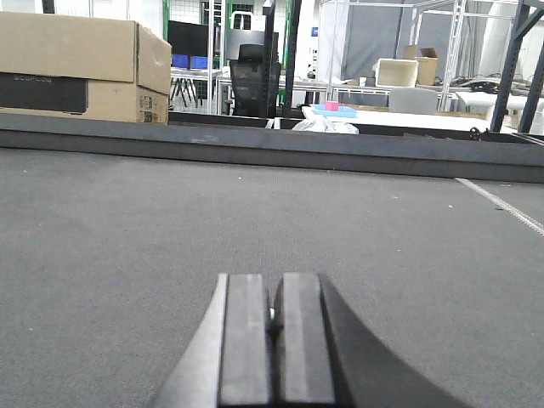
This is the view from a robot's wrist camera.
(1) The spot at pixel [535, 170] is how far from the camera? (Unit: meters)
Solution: 0.988
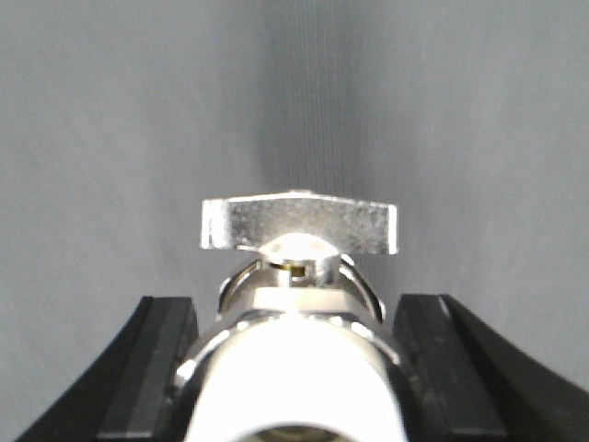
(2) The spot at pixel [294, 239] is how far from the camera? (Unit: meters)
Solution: 0.117
